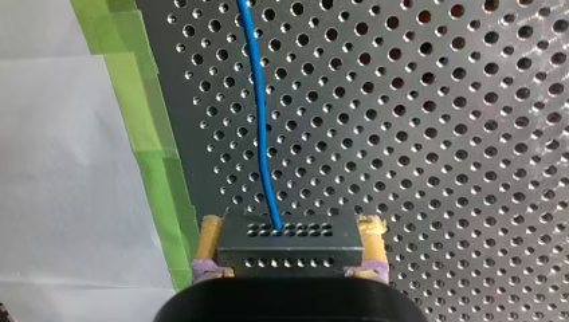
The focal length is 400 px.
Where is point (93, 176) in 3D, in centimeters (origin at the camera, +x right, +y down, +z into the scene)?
(-17.7, 0.4, 37.2)

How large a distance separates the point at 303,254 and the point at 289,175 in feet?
0.722

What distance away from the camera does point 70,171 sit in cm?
37.5

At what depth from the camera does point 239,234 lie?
0.385 feet

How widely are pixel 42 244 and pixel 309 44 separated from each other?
0.360 meters

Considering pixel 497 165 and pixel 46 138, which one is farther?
pixel 46 138

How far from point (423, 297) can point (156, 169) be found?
10.28 inches

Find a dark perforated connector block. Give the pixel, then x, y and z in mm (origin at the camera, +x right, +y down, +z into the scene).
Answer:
(289, 243), at (1, 20, 112)

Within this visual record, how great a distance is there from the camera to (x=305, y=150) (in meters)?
0.318

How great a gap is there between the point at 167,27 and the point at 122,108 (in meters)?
0.079

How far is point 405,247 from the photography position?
342mm

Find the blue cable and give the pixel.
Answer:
[259, 114]

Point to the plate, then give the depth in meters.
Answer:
[435, 134], 0.297 meters

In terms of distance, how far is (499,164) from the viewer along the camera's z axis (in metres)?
0.297

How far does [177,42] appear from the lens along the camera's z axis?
29.6 centimetres

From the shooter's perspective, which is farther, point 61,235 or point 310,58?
point 61,235

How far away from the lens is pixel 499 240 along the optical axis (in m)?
0.325

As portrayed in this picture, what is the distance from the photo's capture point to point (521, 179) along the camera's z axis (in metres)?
0.300

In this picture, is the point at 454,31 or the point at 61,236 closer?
the point at 454,31

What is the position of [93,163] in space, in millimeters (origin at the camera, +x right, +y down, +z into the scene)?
(-173, -8, 364)
